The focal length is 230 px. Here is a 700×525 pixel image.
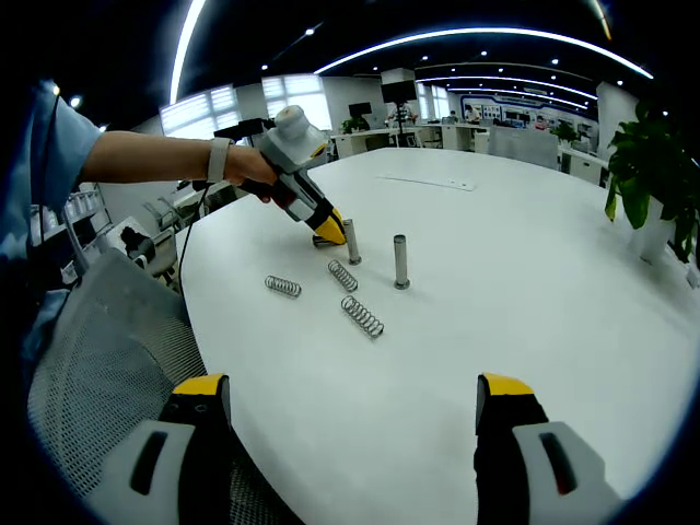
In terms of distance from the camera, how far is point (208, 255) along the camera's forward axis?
413mm

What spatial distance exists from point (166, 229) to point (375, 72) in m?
6.176

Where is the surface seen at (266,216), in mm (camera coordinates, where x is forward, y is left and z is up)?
(531, 218, 134)

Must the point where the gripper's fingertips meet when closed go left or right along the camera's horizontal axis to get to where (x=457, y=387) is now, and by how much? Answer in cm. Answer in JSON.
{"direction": "right", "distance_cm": 7.3}

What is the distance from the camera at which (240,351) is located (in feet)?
0.672

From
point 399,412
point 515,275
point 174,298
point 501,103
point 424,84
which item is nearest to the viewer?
point 399,412

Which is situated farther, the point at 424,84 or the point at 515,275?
the point at 424,84

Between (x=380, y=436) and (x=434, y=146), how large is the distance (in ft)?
20.608

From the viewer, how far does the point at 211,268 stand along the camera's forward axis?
364mm

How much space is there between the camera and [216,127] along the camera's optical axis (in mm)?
3191

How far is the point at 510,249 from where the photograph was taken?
264 mm

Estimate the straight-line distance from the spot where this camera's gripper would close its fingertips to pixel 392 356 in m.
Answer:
0.062

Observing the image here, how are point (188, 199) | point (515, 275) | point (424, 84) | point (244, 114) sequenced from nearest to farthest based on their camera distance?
point (515, 275) < point (188, 199) < point (244, 114) < point (424, 84)

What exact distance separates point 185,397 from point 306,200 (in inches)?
10.24

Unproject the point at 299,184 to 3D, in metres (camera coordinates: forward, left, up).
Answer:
(0.315, 0.081, 0.126)

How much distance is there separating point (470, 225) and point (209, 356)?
0.403 metres

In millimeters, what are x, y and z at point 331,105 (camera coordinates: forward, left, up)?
(4511, 543, 3968)

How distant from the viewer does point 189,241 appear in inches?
20.78

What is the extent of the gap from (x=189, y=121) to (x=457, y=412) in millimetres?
5025

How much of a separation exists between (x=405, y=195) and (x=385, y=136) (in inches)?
164.12

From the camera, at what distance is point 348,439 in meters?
0.128

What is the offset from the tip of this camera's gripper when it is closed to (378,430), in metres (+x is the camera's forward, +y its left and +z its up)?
(0.005, -0.013, -0.048)

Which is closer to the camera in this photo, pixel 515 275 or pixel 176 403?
pixel 176 403

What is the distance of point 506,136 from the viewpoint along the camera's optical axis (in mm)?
937

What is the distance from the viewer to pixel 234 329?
23.2 cm

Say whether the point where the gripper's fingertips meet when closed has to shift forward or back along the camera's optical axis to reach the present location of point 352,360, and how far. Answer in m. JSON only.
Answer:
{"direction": "forward", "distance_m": 0.058}

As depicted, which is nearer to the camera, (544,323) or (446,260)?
(544,323)
